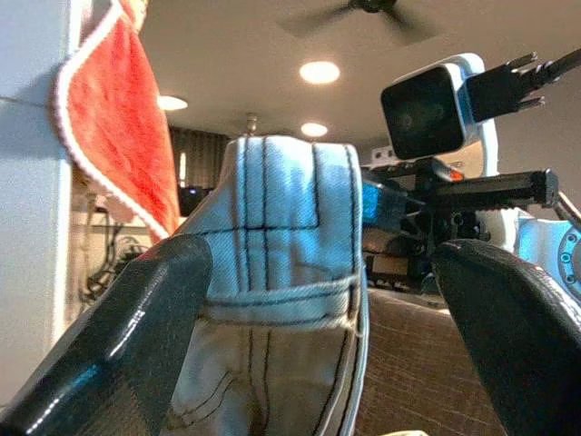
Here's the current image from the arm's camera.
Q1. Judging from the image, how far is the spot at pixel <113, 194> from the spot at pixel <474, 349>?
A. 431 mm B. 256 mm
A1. A.

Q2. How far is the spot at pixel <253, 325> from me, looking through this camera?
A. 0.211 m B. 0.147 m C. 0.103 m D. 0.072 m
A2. C.

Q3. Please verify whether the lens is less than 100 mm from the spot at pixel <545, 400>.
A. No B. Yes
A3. B.

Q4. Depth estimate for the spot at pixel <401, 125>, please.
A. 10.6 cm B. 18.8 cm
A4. B.

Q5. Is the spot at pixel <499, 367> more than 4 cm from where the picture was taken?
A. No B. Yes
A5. B.

